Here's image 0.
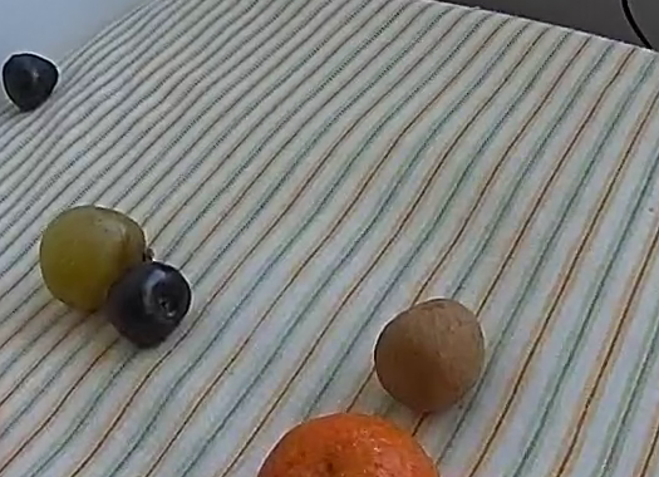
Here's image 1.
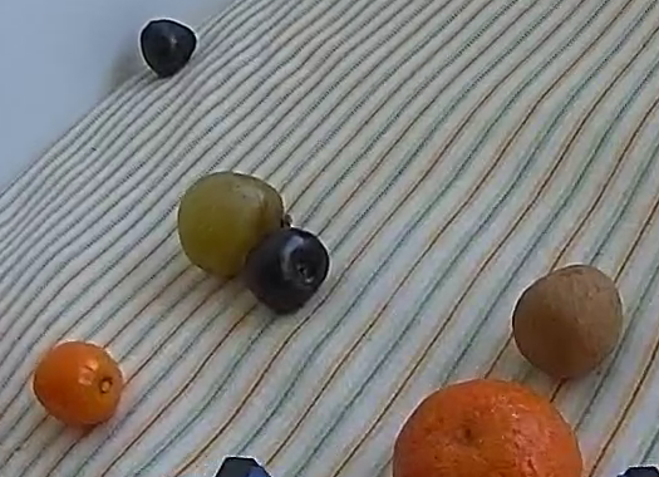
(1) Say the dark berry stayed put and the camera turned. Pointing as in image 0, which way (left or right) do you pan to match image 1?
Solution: left
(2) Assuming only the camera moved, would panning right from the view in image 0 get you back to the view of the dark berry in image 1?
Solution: no
